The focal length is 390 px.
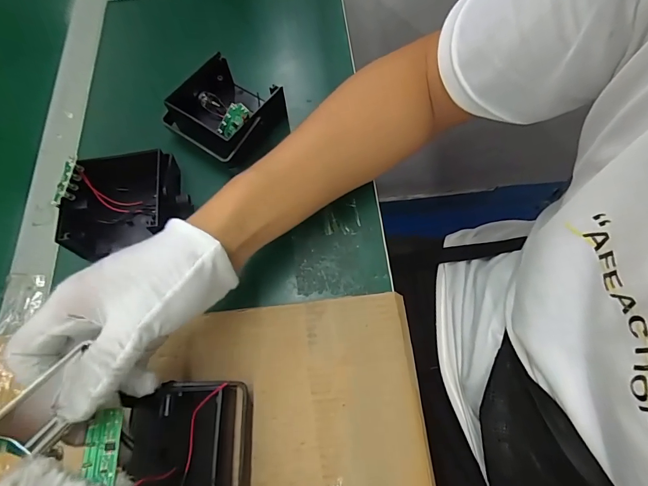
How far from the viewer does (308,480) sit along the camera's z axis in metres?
0.27

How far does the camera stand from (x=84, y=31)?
1.534 ft

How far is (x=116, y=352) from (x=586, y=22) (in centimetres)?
31.1

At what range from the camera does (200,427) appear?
0.30 metres

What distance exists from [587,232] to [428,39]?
21.7 centimetres

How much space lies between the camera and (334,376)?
11.77 inches

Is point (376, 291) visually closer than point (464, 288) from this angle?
Yes

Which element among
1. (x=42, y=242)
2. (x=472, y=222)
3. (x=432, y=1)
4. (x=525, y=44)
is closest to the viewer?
(x=525, y=44)

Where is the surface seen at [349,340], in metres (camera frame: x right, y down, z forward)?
(0.020, 0.078, 0.311)

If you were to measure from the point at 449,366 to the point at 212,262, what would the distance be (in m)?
0.32

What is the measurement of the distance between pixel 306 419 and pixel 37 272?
27.5 cm

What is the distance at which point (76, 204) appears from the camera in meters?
0.34

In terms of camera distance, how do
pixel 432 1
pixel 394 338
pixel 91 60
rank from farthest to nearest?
pixel 432 1
pixel 91 60
pixel 394 338

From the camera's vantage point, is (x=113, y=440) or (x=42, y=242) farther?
(x=42, y=242)

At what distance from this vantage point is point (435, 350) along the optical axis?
468 millimetres

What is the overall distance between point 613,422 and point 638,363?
5.5 centimetres

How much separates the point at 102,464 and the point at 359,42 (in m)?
0.63

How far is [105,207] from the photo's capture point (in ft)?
1.18

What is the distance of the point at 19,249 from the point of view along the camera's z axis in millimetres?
363

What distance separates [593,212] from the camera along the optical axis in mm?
225

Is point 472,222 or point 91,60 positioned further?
point 472,222

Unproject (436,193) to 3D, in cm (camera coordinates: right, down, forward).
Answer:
(32.4, -14.2, 111.2)

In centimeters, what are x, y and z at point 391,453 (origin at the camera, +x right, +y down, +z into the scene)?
(4.9, 15.2, 27.8)
